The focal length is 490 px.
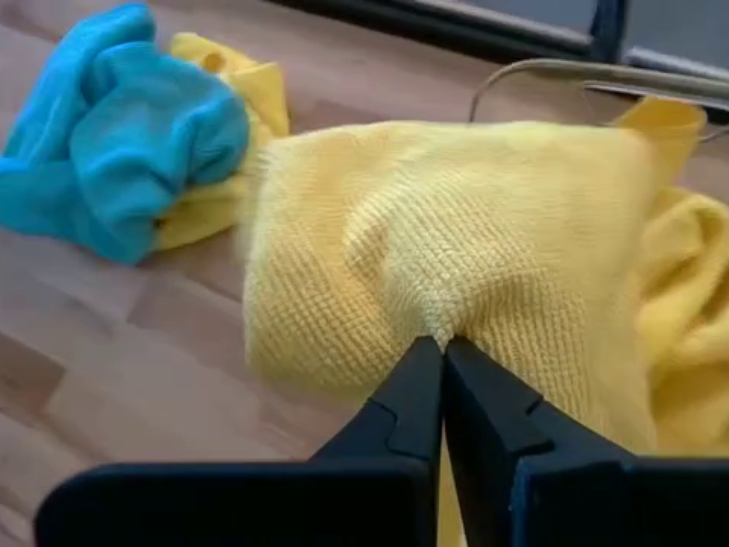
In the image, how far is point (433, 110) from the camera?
1.155 ft

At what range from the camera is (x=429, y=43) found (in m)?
0.369

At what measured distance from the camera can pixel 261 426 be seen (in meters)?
0.308

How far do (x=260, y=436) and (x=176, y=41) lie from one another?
0.304 m

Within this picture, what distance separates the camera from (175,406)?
12.71 inches

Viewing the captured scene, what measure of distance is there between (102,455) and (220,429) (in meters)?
0.080

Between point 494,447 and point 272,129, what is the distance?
309mm

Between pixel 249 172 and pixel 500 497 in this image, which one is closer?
pixel 500 497

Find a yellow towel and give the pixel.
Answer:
[436, 228]

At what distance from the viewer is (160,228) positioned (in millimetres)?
350

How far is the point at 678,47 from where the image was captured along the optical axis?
0.323m

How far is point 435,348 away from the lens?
0.318 ft

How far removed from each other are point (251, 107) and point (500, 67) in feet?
0.589

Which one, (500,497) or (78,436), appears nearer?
(500,497)

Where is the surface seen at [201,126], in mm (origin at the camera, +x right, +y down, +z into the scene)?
(-100, -90, 311)

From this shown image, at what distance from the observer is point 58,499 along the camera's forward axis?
0.036 meters

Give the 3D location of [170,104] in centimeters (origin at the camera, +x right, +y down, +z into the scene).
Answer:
(-12.6, -11.1, 33.2)

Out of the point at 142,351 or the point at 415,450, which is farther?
the point at 142,351
